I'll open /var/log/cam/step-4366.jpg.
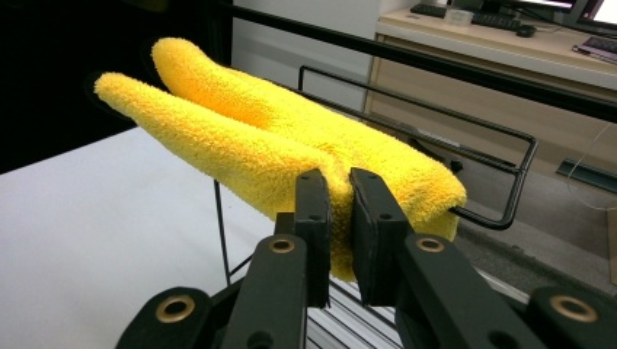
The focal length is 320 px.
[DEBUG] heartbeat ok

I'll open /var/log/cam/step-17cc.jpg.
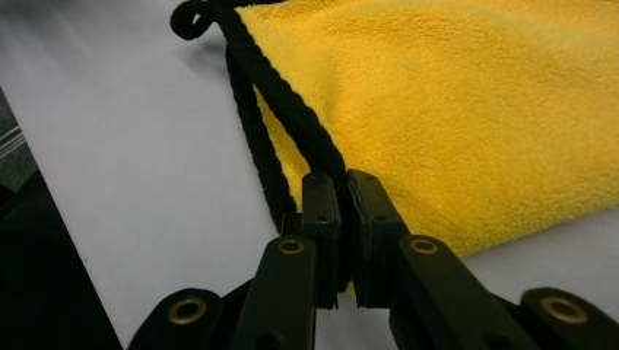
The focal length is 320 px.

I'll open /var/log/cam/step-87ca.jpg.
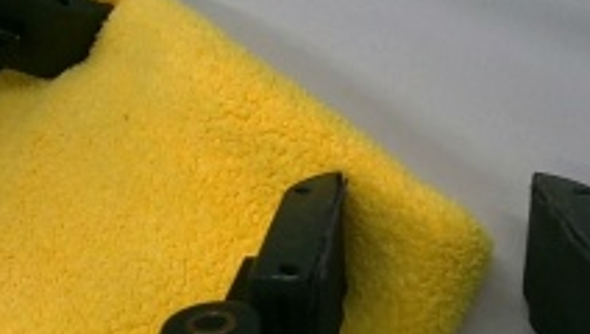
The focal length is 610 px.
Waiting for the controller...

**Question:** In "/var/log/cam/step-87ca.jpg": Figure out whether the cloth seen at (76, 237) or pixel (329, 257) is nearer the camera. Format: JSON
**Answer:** {"answer": "pixel (329, 257)"}

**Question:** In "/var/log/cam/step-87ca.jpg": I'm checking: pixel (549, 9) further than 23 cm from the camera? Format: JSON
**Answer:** {"answer": false}

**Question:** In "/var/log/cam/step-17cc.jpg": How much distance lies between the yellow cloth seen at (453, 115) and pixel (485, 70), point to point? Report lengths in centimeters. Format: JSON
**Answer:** {"answer_cm": 2.6}

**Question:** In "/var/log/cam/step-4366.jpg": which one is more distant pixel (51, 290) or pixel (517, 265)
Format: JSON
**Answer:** {"answer": "pixel (517, 265)"}

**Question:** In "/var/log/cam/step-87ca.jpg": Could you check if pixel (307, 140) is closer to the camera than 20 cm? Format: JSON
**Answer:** {"answer": true}

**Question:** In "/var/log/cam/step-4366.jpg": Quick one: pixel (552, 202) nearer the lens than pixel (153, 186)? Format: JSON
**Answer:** {"answer": false}

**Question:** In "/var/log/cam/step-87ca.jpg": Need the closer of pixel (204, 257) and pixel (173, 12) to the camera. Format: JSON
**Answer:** {"answer": "pixel (204, 257)"}

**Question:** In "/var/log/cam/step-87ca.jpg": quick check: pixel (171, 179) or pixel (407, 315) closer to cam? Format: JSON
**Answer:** {"answer": "pixel (407, 315)"}

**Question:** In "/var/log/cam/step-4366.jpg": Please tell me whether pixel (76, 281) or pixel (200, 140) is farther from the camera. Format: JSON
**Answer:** {"answer": "pixel (76, 281)"}

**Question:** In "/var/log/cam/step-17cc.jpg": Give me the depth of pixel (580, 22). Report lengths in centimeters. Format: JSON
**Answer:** {"answer_cm": 13.3}

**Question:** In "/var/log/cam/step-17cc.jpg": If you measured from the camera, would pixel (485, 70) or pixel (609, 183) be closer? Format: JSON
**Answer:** {"answer": "pixel (609, 183)"}

